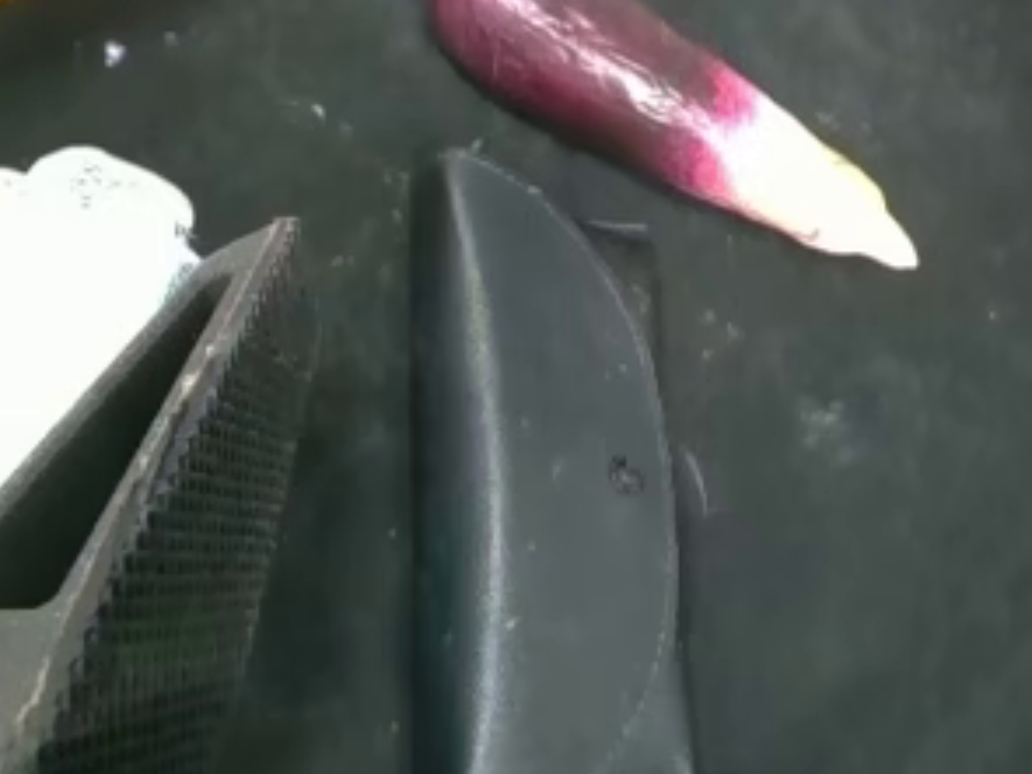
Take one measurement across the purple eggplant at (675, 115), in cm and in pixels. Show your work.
True span ≈ 4.0 cm
Edge pixels: (642, 169), (713, 56)
Span in pixels = √((713 − 642)² + (169 − 56)²) = 133 px
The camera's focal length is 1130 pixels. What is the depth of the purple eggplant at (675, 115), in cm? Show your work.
Distance = focal length × true span ÷ span in pixels = 1130 × 4.0 ÷ 133 = 34.0 cm
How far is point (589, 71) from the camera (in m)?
0.33
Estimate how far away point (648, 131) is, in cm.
33.0
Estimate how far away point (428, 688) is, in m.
0.26
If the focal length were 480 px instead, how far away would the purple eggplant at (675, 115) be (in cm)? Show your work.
Distance = focal length × true span ÷ span in pixels = 480 × 4.0 ÷ 133 = 14.4 cm
